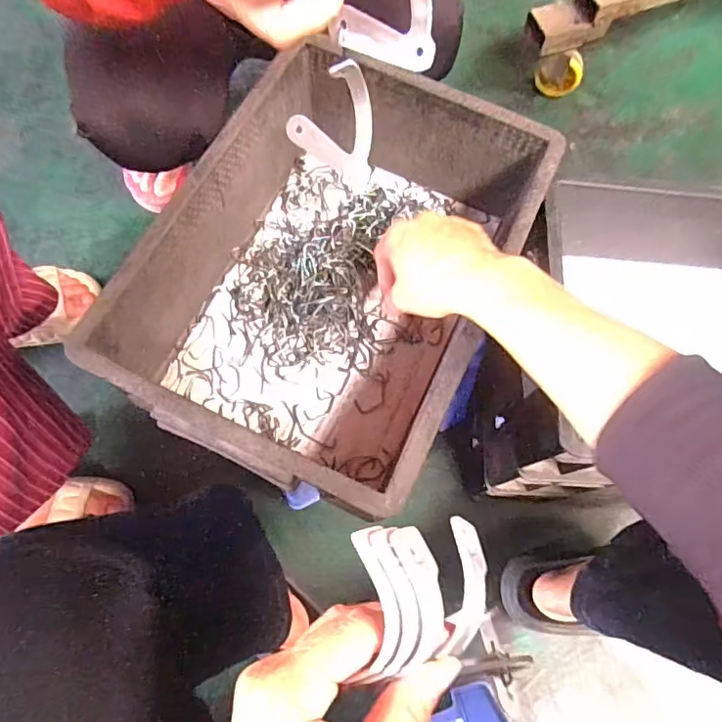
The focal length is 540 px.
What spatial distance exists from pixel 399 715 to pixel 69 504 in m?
0.54

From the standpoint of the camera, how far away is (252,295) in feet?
1.62

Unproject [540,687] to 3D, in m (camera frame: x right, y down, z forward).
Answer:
(0.219, 0.398, 0.664)

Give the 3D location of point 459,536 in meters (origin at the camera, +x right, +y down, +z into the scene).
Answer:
(0.042, 0.074, 0.230)

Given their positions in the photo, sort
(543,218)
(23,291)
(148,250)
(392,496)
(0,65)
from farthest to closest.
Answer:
(0,65)
(23,291)
(543,218)
(148,250)
(392,496)

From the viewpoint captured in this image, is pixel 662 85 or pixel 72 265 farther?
pixel 662 85

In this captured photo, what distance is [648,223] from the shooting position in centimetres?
53.4

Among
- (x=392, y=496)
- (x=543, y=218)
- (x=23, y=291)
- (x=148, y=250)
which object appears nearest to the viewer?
(x=392, y=496)

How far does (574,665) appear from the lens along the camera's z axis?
66.9 cm

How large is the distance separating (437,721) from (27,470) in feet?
1.64

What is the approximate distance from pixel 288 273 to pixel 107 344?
17.6 centimetres

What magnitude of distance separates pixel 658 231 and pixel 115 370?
1.674 feet

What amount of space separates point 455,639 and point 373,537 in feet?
0.19

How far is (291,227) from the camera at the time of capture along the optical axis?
52.5 cm

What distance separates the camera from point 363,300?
0.51 metres

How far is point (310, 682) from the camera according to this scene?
0.666 ft

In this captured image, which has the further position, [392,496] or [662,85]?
[662,85]

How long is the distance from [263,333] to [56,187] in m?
0.56

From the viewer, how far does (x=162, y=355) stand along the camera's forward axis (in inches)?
18.36

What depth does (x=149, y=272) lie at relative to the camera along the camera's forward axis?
39.0 centimetres

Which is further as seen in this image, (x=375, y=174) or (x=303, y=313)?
(x=375, y=174)

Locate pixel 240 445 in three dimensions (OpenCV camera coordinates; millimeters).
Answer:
(-78, 54, 350)

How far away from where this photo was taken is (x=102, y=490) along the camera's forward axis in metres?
0.66
